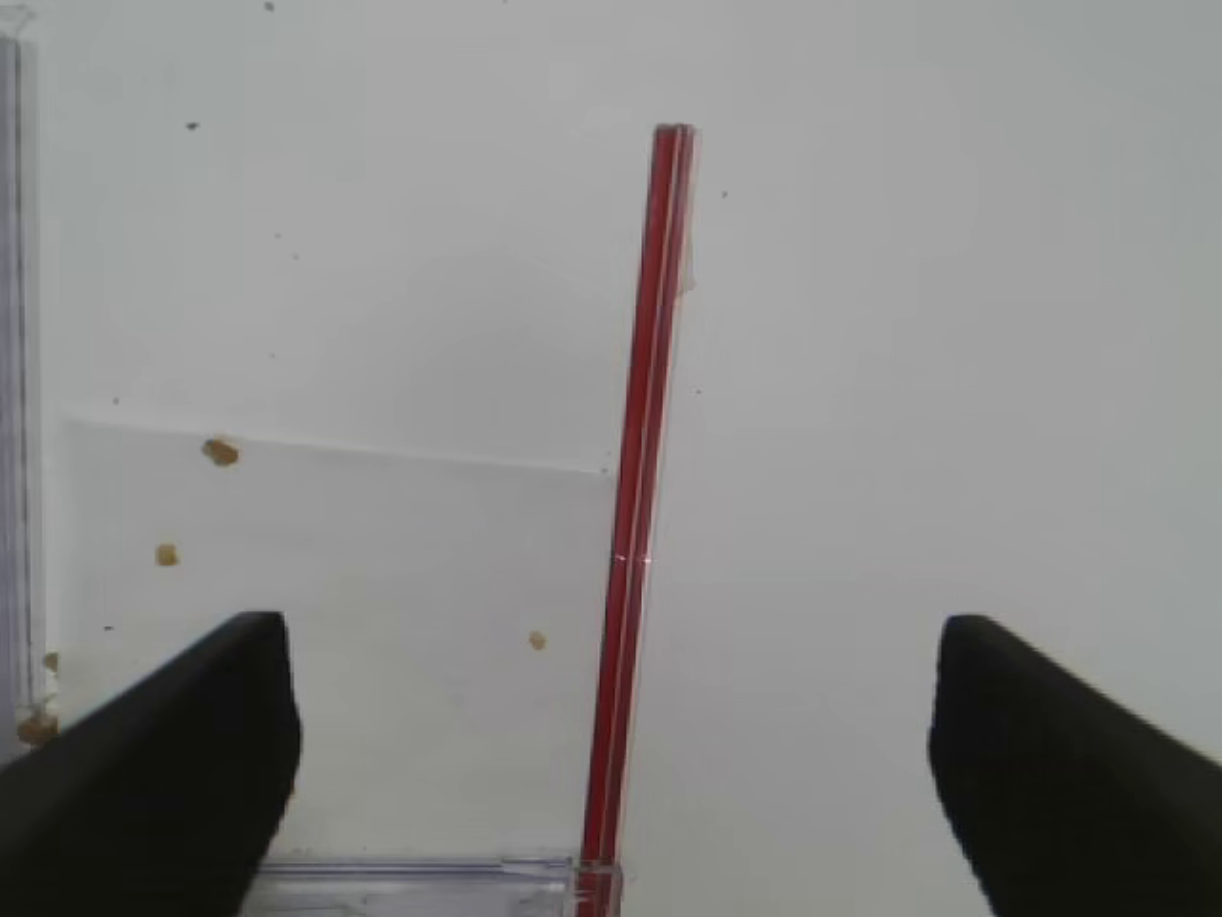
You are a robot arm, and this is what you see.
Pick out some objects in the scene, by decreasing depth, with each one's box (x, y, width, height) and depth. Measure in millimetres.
1. red strip: [582, 126, 113, 738], 250 mm
2. brown crumb: [200, 437, 41, 31], 247 mm
3. clear plastic tray: [0, 0, 691, 915], 243 mm

